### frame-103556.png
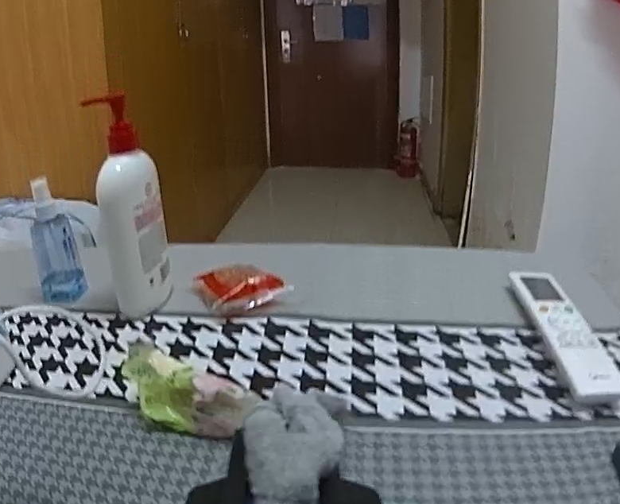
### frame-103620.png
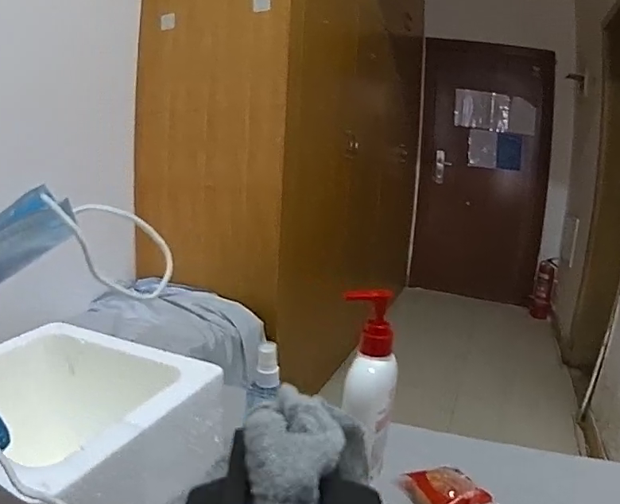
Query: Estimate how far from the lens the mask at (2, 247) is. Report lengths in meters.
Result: about 0.18 metres
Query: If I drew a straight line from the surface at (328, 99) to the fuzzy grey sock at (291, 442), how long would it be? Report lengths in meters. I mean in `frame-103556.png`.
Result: about 3.82 metres
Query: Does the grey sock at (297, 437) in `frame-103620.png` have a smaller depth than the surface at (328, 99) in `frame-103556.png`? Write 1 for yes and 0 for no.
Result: 1
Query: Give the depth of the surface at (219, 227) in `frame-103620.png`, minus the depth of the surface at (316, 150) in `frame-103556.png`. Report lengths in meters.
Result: -2.30 metres
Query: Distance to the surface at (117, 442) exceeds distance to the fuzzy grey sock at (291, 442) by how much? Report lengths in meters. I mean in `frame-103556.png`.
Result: about 0.17 metres
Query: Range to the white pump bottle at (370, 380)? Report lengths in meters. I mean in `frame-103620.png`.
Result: about 0.38 metres
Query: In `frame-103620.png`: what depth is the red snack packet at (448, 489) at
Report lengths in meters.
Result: about 0.40 metres
